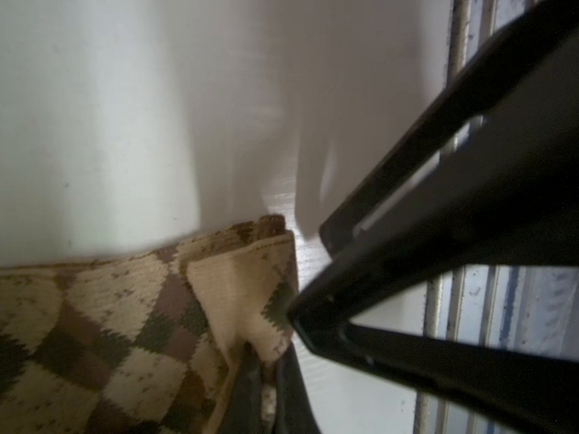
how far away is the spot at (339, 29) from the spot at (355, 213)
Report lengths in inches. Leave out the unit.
2.8

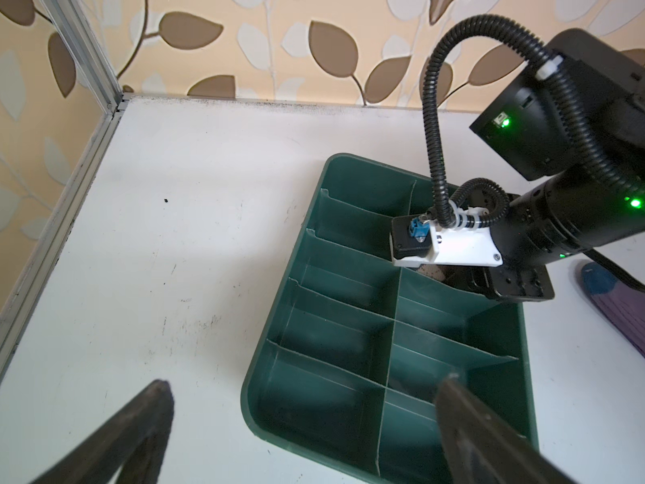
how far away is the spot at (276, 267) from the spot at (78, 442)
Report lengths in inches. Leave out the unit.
10.0

